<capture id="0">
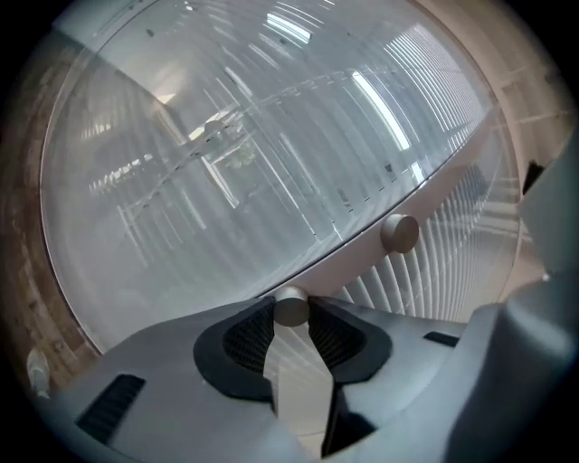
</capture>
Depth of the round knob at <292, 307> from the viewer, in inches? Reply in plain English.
3.6 inches.

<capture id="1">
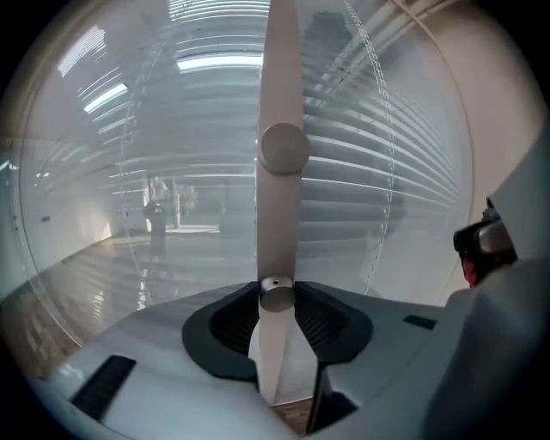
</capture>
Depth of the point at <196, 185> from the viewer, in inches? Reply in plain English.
I'd say 4.4 inches.

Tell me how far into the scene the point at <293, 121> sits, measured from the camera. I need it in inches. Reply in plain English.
Estimated at 3.2 inches.

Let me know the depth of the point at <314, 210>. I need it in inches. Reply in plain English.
About 5.5 inches.

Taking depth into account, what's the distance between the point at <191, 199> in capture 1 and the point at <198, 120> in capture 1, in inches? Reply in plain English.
Just about 3.1 inches.

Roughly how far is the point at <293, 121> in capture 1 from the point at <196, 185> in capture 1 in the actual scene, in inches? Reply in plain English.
Somewhere around 4.0 inches.

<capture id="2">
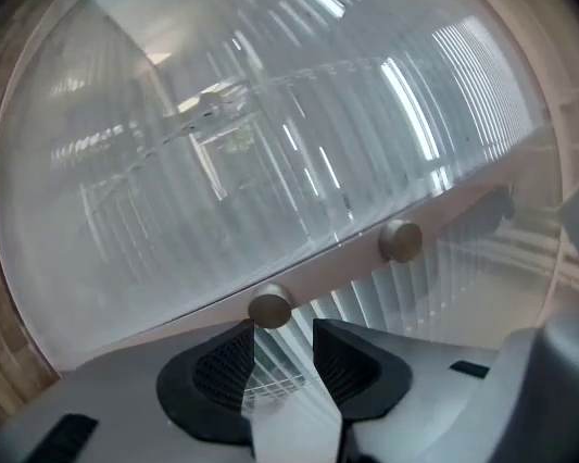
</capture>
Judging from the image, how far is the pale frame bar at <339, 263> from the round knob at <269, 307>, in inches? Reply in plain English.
approx 2.2 inches

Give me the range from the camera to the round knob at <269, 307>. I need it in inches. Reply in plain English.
Roughly 4.1 inches.

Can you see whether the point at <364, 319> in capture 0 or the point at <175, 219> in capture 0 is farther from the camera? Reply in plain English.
The point at <175, 219> in capture 0, it's more distant.

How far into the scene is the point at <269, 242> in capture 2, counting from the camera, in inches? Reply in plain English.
The camera is 5.1 inches from the point at <269, 242> in capture 2.

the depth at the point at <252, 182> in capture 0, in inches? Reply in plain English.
Maybe 4.4 inches.

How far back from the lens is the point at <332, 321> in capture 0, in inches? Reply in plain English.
I'd say 2.7 inches.

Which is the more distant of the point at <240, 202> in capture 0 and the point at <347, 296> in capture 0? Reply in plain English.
The point at <347, 296> in capture 0 is further away.

